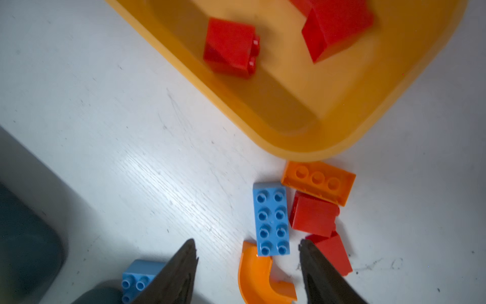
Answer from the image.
If the gripper closed right now aiming at the orange brick at x=323, y=181, on which side of the gripper, from the camera's view, would the orange brick at x=323, y=181 be left behind, right or left? Format: JSON
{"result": "right"}
The arm nudges the orange brick at x=323, y=181 directly toward the red lego at x=231, y=49. In which image direction does the orange brick at x=323, y=181 move, right or left? Format: JSON
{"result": "left"}
